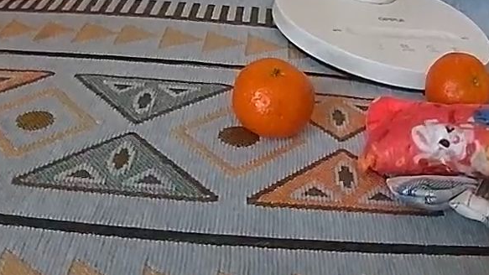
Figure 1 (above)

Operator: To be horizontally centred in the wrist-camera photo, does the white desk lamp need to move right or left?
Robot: left
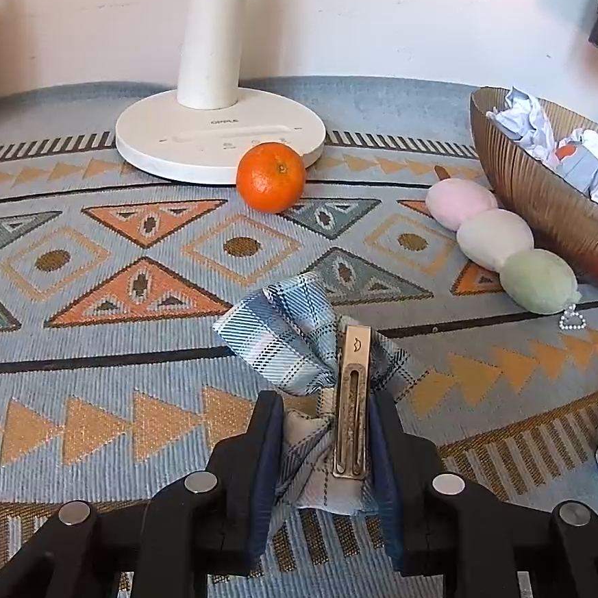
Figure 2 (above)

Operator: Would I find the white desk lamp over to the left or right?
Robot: left
